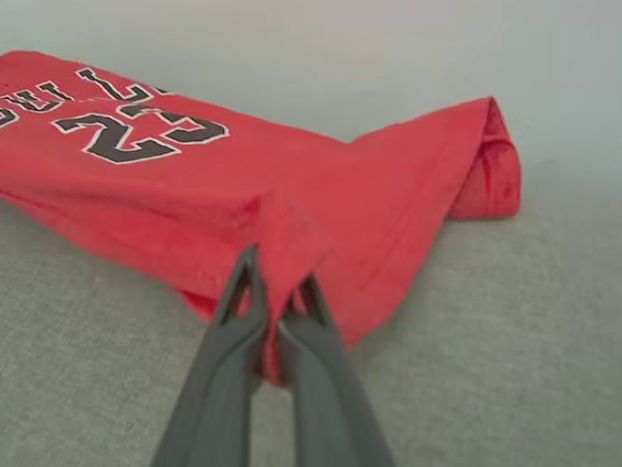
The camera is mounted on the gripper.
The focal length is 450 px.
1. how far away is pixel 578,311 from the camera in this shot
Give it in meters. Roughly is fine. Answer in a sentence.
I'd estimate 0.22 m.
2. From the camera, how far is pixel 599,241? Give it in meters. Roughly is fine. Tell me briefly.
Somewhere near 0.25 m.
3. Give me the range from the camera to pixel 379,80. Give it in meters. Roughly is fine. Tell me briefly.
0.38 m, roughly.
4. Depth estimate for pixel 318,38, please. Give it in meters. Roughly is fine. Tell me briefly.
Roughly 0.37 m from the viewpoint.
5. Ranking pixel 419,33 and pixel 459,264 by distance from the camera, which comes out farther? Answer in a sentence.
Pixel 419,33 is deeper.
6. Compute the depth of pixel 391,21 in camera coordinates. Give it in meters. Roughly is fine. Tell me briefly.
0.35 m or so.
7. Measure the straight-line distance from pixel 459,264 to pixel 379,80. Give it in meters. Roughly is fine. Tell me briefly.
roughly 0.21 m
